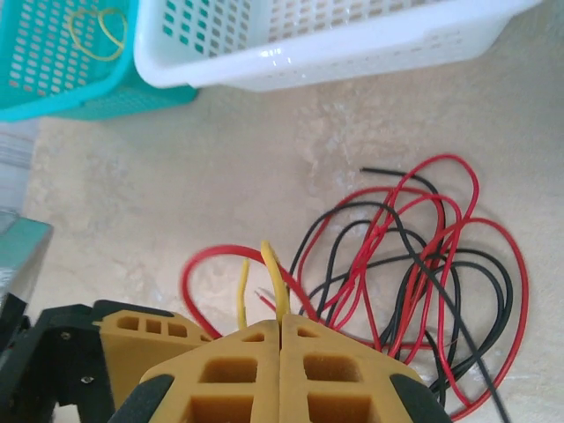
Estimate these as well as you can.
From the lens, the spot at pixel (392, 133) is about 25.5 centimetres away.
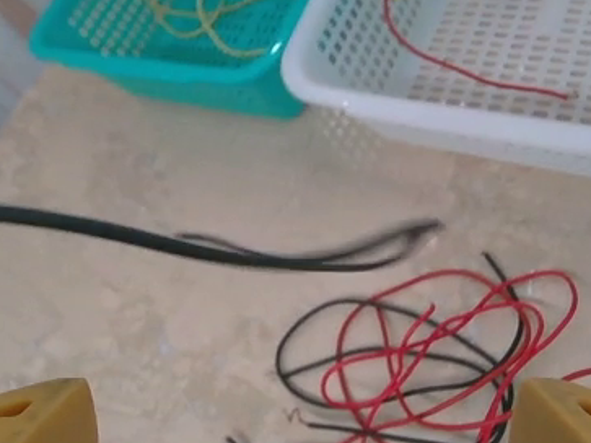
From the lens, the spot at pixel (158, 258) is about 52.2 centimetres away.
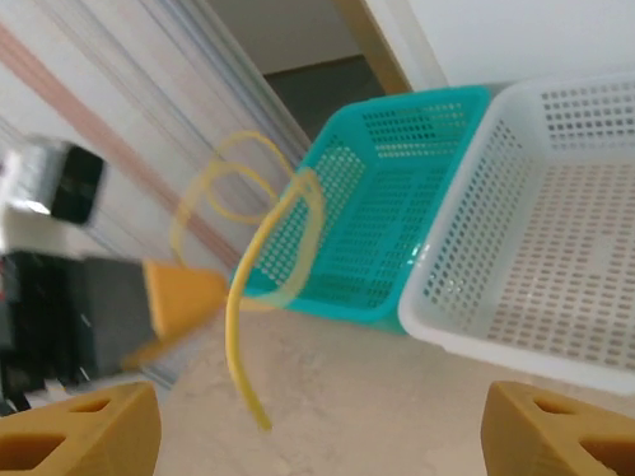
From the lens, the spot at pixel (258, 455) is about 59.7 centimetres away.
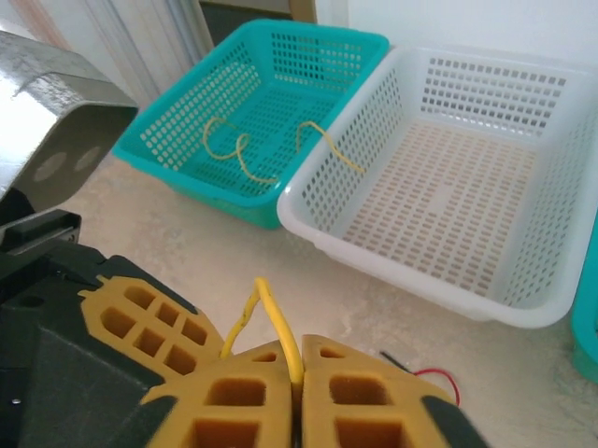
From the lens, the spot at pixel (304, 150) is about 41.7 centimetres away.
